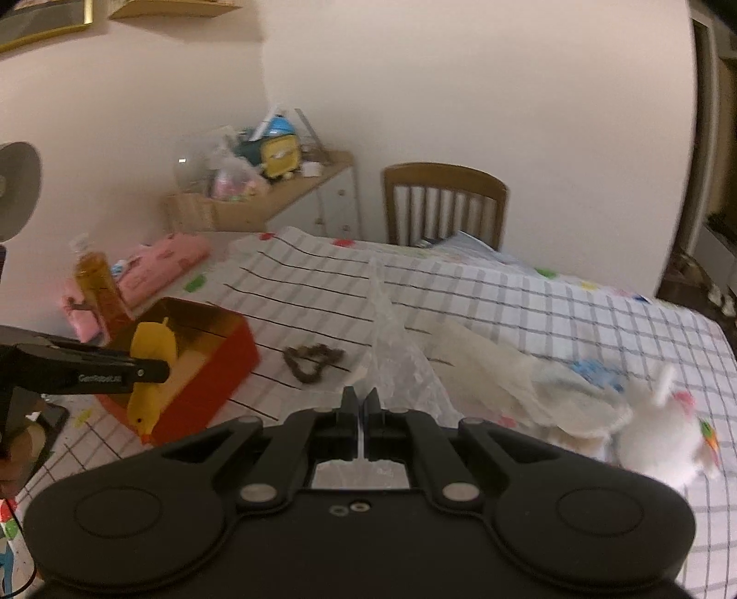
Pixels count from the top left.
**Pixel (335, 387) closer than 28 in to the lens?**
Yep.

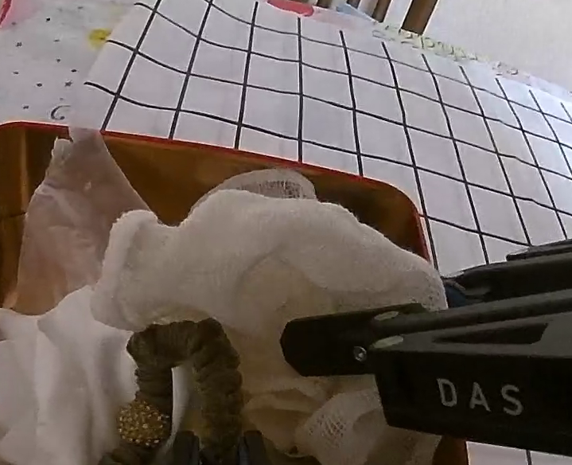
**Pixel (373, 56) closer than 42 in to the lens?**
Yep.

